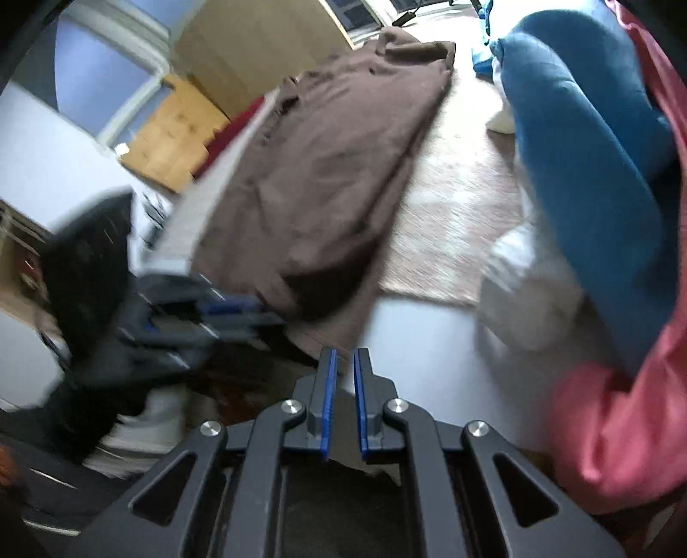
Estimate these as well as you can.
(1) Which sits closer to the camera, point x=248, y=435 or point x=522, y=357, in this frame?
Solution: point x=248, y=435
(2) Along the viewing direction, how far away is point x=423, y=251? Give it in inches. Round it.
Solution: 7
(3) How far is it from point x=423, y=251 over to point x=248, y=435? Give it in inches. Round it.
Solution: 6
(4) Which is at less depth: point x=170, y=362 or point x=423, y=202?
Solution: point x=170, y=362
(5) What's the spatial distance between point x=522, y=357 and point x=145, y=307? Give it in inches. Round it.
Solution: 10
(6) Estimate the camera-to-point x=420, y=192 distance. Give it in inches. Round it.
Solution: 7
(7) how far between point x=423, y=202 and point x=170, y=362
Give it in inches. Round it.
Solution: 8
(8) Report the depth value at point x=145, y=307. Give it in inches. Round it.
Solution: 6
